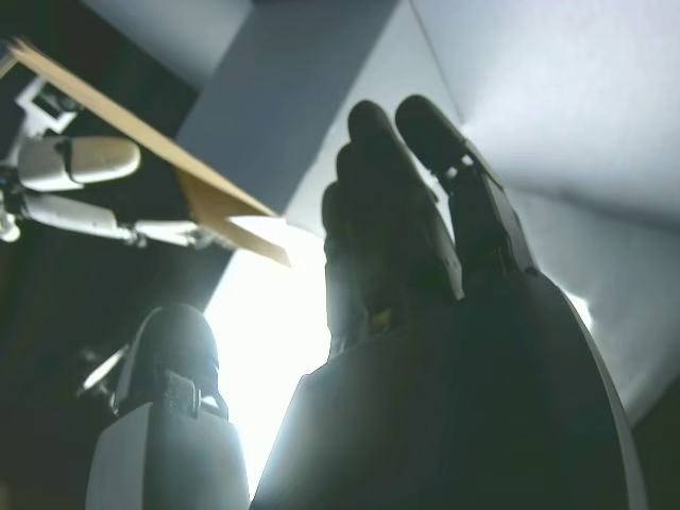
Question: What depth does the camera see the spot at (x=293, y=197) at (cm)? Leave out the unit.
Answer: 22.2

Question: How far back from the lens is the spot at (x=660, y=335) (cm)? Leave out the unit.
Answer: 30.3

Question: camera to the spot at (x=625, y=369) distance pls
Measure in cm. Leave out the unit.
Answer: 30.3

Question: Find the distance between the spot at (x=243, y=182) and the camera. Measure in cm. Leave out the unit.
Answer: 25.3

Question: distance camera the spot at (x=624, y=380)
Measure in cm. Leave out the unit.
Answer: 30.1

